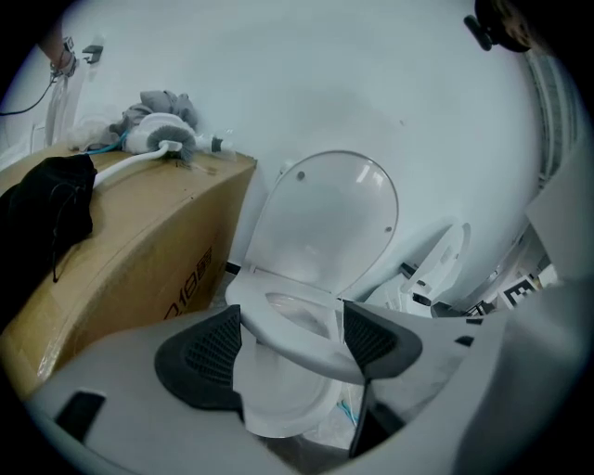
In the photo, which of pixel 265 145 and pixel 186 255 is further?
pixel 265 145

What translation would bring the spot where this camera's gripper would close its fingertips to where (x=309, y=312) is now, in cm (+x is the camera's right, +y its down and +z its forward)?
(3.3, 17.7, 28.4)

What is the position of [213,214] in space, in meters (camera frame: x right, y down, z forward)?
(-0.181, -0.048, 0.283)

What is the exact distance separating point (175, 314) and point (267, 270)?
262 millimetres

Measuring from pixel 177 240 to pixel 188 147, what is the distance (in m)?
0.237

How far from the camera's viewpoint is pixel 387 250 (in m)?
0.694

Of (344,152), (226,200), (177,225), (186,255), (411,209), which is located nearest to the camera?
(177,225)

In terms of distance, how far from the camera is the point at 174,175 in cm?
19.1

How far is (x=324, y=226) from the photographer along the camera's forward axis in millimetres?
334

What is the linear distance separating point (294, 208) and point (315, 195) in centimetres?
5.3

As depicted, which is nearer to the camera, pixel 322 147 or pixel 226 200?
pixel 226 200

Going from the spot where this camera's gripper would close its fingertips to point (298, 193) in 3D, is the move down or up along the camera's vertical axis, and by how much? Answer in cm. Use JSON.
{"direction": "up", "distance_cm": 14.6}

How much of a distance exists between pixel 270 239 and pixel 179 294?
0.240 metres

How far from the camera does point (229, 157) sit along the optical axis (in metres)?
0.367

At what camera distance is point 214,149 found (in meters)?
0.338

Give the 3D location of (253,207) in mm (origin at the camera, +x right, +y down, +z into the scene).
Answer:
(-173, -120, 559)

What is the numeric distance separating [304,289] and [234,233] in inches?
15.98

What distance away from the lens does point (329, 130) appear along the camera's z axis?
15.54 inches

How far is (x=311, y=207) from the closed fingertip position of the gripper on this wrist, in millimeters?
234

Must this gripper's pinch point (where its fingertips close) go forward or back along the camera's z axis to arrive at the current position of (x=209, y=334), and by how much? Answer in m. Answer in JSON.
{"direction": "back", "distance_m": 0.059}

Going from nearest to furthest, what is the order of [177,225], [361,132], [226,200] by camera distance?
[177,225], [226,200], [361,132]

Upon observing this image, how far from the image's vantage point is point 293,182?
0.922ft

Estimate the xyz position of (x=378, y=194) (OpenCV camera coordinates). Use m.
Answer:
(0.194, -0.099, 0.296)

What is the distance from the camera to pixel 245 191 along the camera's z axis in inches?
19.68

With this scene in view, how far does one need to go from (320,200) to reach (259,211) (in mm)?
339

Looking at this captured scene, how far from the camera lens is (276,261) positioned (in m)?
0.388

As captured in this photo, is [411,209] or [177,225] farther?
[411,209]
